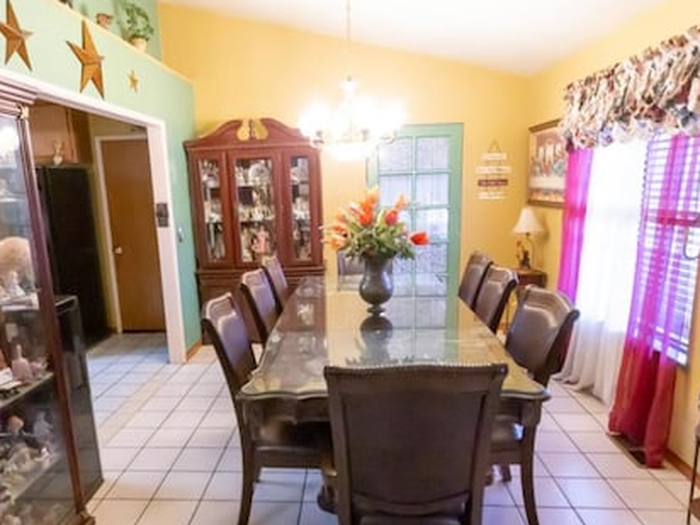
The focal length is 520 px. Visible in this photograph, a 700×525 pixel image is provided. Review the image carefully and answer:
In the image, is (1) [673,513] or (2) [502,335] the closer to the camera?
(1) [673,513]

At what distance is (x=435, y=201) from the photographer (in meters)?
4.80

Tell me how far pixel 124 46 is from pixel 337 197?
208 centimetres

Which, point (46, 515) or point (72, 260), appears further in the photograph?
point (72, 260)

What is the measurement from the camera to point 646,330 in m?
2.78

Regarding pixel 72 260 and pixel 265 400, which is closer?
pixel 265 400

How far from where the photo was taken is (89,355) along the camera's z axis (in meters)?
4.49

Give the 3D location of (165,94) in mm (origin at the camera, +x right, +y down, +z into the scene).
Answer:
(-1466, -1322, 4085)

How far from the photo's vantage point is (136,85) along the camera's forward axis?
358 centimetres

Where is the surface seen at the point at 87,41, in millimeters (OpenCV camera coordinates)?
(-1498, -1251, 2924)

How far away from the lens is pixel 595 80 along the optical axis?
3.24 metres

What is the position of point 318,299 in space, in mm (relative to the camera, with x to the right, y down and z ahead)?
(-195, 229, 3089)

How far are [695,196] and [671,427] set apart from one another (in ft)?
3.76

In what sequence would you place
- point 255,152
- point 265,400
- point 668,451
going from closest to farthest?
point 265,400 < point 668,451 < point 255,152

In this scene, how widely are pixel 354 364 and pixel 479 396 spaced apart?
0.64 metres

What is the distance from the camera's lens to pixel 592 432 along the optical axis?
3012 mm

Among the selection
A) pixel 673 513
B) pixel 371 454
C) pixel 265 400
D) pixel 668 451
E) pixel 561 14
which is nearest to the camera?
pixel 371 454

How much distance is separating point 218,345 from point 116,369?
2.67m

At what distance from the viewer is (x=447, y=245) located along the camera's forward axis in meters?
4.85

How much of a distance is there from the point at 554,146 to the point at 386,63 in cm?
159

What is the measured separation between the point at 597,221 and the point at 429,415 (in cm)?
254

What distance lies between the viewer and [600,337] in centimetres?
341

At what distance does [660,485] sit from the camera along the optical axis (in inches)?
98.0
